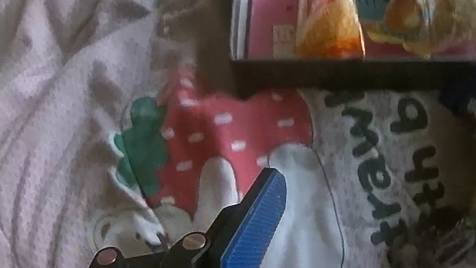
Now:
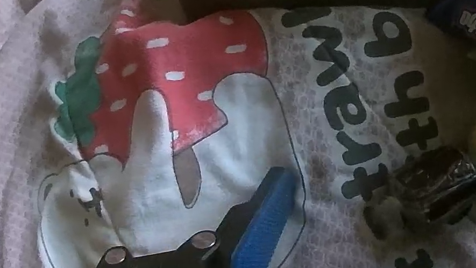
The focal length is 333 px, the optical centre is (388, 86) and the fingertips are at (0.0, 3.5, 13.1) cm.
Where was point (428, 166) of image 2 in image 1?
[438, 224]
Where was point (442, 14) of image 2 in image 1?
[453, 103]
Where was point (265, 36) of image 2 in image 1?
[311, 114]
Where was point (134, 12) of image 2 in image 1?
[193, 83]
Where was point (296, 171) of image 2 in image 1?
[335, 223]
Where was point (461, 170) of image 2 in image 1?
[463, 227]
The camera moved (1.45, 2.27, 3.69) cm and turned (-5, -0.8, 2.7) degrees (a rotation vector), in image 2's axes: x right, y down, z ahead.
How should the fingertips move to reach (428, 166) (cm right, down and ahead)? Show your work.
Match in image 1: (438, 224)
Lens distortion: too large to triangulate
Depth by eye ~ 12.0 cm
Right of the camera = (x - centre x) * depth / focal length = (428 - 388) * 12.0 / 333 = 1.4 cm
Down from the camera = (y - centre y) * depth / focal length = (166 - 86) * 12.0 / 333 = 2.9 cm
From the fingertips = (right, down, depth) - fingertips = (1.4, 2.9, 12.0) - (0.0, 3.5, 13.1) = (1.4, -0.6, -1.1) cm
Would closing now pinch that exact spot? yes
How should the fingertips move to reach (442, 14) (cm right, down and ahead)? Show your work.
Match in image 1: (453, 103)
Lens distortion: small
Without the rotation = (453, 103) rotated by (5, 0.8, -2.7) degrees = (458, 71)
Shift in y = 71 - 14 = 57 px
Pixels from centre = 71 - 86 = -15 px
Depth = (focal length * move down - pixels from centre * move ahead) / shift = (333 * 2.27 - (-15) * 3.69) / 57 = (755.91 - (-55.35)) / 57 = 811.26 / 57 = 14.2 cm
Right of the camera = (x - centre x) * depth / focal length = (442 - 388) * 14.2 / 333 = 2.3 cm
Down from the camera = (y - centre y) * depth / focal length = (14 - 86) * 14.2 / 333 = -3.1 cm
From the fingertips = (right, down, depth) - fingertips = (2.3, -3.1, 14.2) - (0.0, 3.5, 13.1) = (2.3, -6.6, 1.1) cm
Would closing now pinch that exact spot? no
